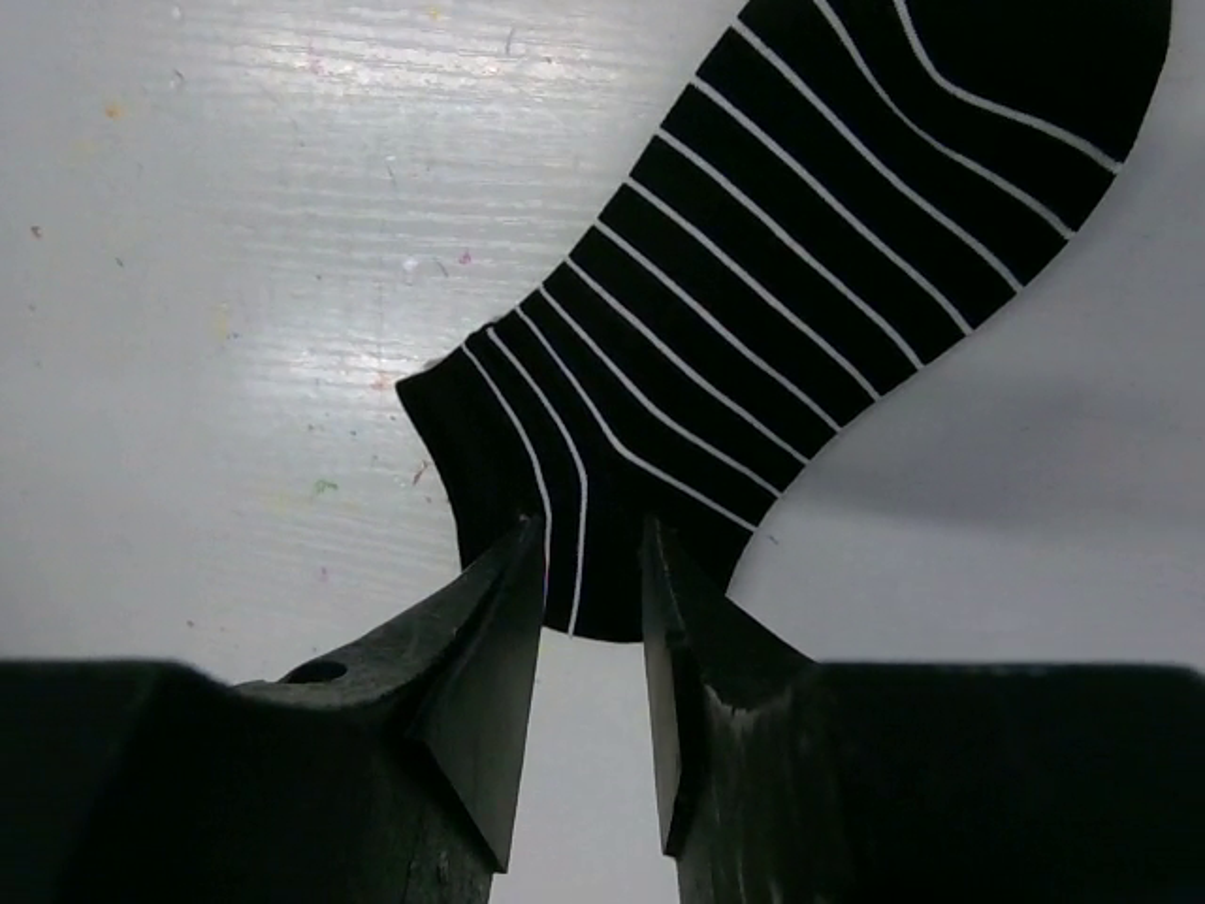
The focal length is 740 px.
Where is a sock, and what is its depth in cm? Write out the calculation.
Pixel: (868, 168)
Opposite edges: (657, 134), (916, 372)
Span in the image = √((916 - 657)² + (372 - 134)²) = 352 px
Actual span ≈ 8.0 cm
Distance from the camera = focal length · actual span / span in the image = 740 · 8.0 / 352 = 16.8 cm
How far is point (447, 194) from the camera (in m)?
0.176
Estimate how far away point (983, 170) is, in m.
0.151
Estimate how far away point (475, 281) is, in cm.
18.3
